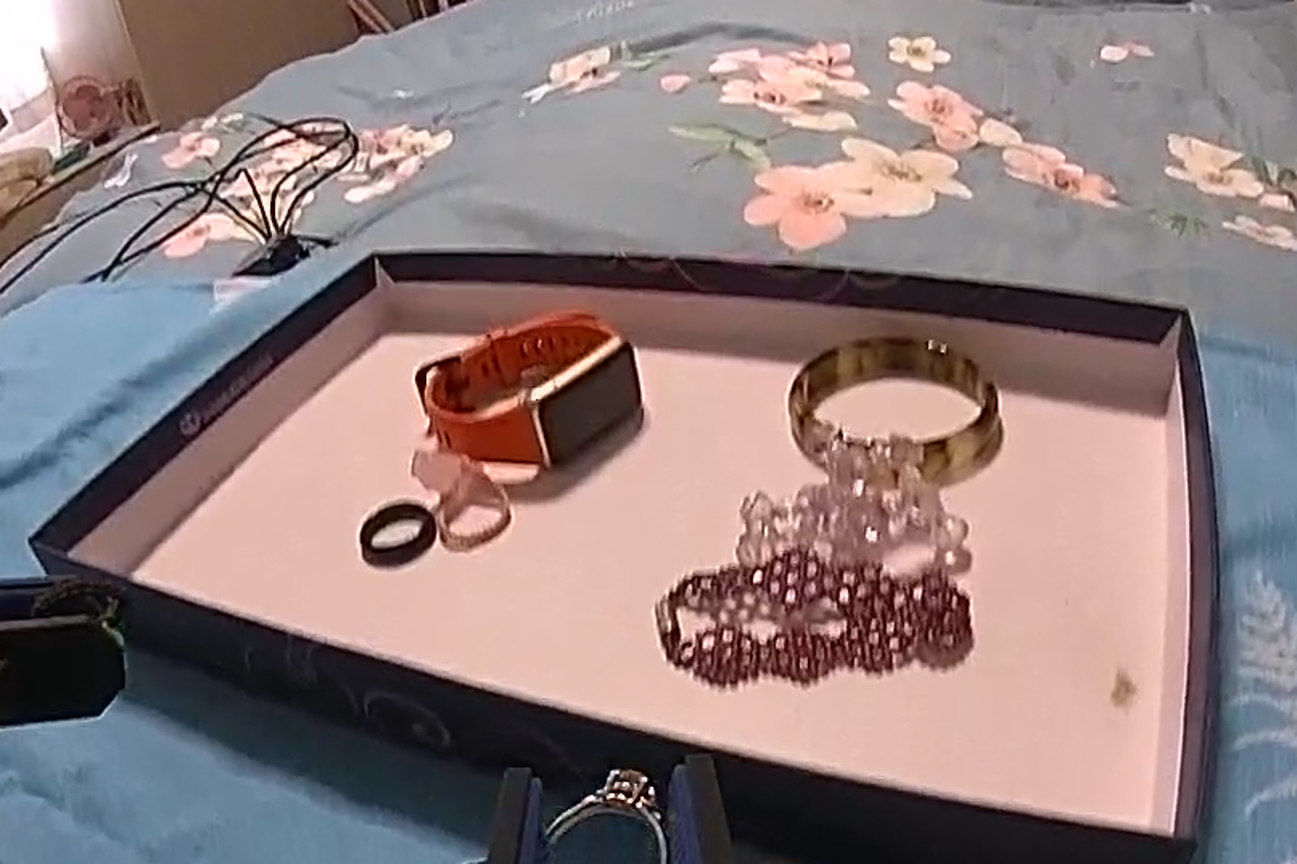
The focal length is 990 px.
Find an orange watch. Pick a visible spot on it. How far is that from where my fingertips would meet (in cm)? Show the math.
Where the fingertips would meet: pixel (606, 828), depth ~ 12.9 cm
Orange watch: pixel (544, 390), depth ~ 27.8 cm
Forward = object depth - fingertip depth = 27.8 - 12.9 = 14.9 cm
Right of the fingertips ~ -1.6 cm
Down from the fingertips ~ -8.3 cm
Straight-line distance = sqrt(forward**2 + right**2 + down**2) = sqrt(14.9**2 + (-1.6)**2 + (-8.3)**2) = 17.1 cm
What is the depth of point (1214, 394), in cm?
25.8
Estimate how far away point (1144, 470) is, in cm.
24.5
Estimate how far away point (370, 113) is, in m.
1.07
